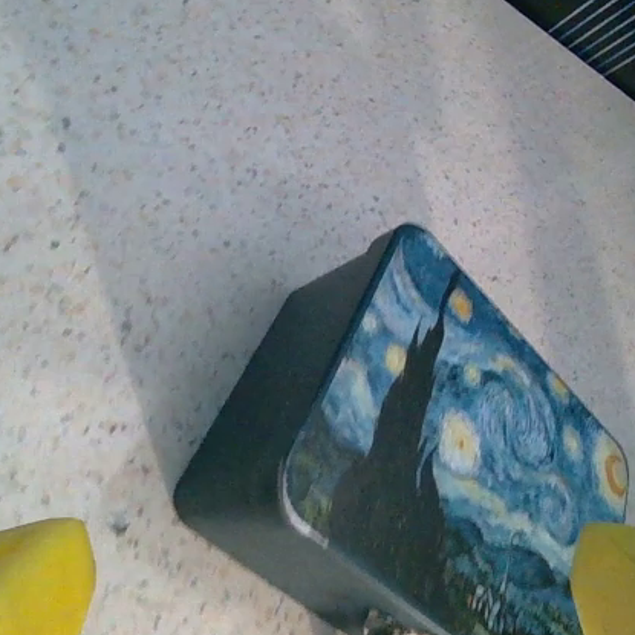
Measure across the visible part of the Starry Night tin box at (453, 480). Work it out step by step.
Actual size ≈ 14.0 cm
Opposite edges: (349, 634), (539, 356)
Size in pixels = √((539 − 349)² + (634 − 356)²) = 337 px
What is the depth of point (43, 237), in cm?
21.6
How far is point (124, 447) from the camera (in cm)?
21.4
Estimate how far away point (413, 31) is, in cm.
41.6
